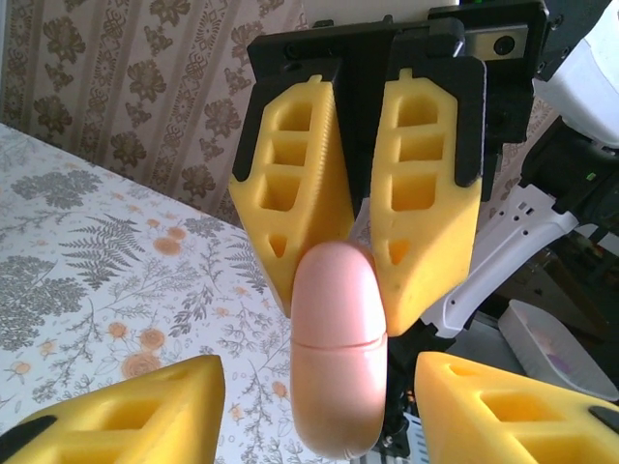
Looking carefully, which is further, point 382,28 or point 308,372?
point 382,28

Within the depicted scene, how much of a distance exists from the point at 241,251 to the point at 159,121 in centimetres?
28.4

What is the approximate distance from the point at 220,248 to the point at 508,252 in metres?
0.431

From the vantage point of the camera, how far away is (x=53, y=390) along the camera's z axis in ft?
1.134

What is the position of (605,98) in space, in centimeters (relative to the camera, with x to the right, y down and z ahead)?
(22.7, -10.4, 28.9)

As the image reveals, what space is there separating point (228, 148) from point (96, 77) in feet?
0.830

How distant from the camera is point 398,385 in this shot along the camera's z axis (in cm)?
49.1

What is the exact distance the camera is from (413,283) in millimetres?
83

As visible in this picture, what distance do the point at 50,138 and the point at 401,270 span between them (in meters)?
0.831

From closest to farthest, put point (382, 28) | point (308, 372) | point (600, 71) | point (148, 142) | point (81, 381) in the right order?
point (308, 372) < point (382, 28) < point (600, 71) < point (81, 381) < point (148, 142)

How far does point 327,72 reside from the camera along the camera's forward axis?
115 millimetres

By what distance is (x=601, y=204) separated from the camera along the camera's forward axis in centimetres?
36.1

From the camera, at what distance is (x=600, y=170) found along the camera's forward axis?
1.171ft

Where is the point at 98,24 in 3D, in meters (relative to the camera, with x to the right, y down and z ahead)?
(-0.351, -0.340, 0.609)

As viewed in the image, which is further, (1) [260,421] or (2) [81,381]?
(1) [260,421]

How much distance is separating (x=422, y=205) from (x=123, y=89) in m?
0.712

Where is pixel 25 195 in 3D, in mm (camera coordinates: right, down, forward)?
(-403, -52, 522)

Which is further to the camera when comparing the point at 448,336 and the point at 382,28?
the point at 448,336

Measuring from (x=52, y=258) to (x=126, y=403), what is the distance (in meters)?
0.483

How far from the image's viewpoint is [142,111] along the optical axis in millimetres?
674

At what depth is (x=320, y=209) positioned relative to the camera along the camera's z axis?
10.0cm

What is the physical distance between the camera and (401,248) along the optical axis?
0.085 m

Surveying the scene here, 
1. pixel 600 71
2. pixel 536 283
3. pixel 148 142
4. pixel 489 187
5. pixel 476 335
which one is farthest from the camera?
pixel 536 283
